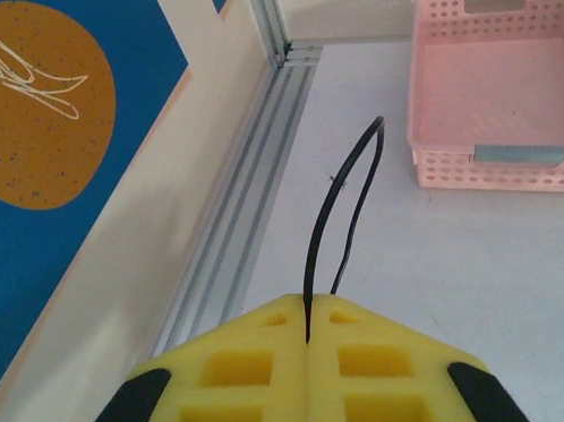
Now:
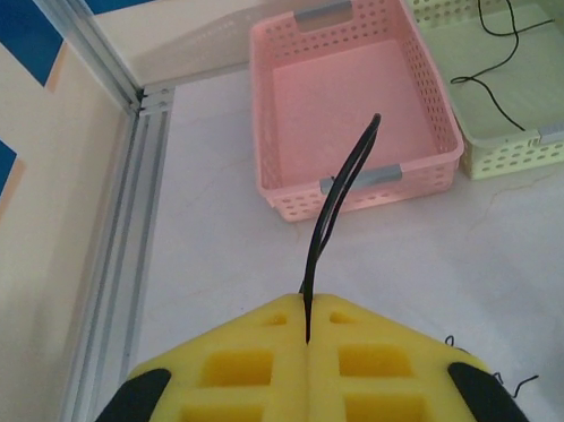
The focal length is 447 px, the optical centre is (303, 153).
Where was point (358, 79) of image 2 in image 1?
[515, 70]
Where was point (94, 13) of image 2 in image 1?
out of view
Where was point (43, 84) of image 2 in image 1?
[218, 11]
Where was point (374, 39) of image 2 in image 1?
[539, 34]
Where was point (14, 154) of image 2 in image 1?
[186, 63]
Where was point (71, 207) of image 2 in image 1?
[215, 128]
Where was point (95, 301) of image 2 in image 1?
[219, 215]
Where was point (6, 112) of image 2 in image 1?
[189, 24]
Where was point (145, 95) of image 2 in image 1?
[292, 49]
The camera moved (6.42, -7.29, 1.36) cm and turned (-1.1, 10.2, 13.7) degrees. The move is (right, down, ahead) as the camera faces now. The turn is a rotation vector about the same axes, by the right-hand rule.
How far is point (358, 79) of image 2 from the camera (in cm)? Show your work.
Match in image 1: (515, 70)
Lens distortion: small
Without the rotation = (515, 70) rotated by (1.1, -10.2, -13.7) degrees = (401, 30)
Shift in y = 30 − 79 = -49 px
Pixels from centre = 30 − 153 = -123 px
Depth = (focal length × move down − pixels from centre × move ahead) ÷ shift = (447 × (-7.29) − (-123) × 1.36) ÷ (-49) = (-3258.63 − (-167.28)) ÷ (-49) = -3091.35 ÷ (-49) = 63.1 cm
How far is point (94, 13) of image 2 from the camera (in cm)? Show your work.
Match in image 1: out of view, so can't triangulate
Estimated depth ≈ 64.4 cm
